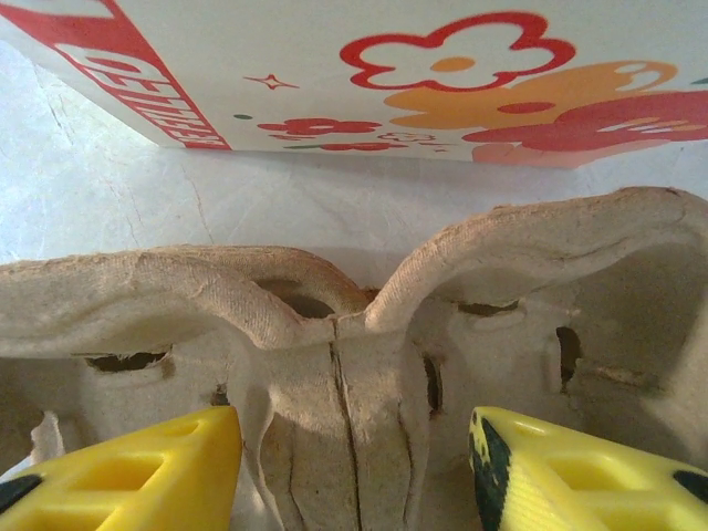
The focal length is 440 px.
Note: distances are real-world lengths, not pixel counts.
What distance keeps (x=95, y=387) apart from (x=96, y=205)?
103 mm

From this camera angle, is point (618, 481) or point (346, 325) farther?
point (346, 325)

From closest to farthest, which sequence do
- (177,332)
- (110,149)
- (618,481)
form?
(618,481), (177,332), (110,149)

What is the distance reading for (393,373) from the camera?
91 millimetres

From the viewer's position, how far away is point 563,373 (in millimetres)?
144

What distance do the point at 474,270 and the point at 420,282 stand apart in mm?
17

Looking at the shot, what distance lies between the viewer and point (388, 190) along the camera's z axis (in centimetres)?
21.4

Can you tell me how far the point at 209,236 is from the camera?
0.201 m

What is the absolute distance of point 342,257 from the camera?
0.702ft

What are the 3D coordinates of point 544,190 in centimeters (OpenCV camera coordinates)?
(10.4, -4.1, 23.0)

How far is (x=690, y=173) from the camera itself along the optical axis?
0.804 ft

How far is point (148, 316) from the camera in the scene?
0.292 feet

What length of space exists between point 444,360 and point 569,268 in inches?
1.95

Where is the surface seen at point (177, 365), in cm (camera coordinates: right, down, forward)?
(-4.8, 2.8, 12.2)

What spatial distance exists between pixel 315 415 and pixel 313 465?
0.034 ft

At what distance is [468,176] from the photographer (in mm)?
221

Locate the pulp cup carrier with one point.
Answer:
(333, 333)

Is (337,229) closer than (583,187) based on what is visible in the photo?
Yes
